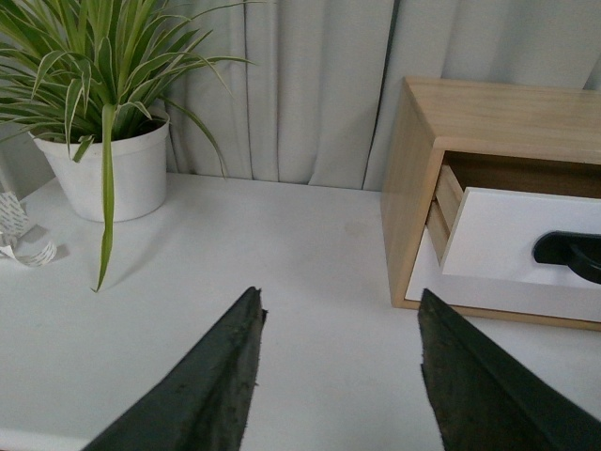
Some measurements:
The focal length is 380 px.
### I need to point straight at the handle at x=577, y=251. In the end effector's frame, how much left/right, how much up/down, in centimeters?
right 19.6 centimeters, down 8.1 centimeters

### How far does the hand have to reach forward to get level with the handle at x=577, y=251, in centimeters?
about 15.3 centimeters

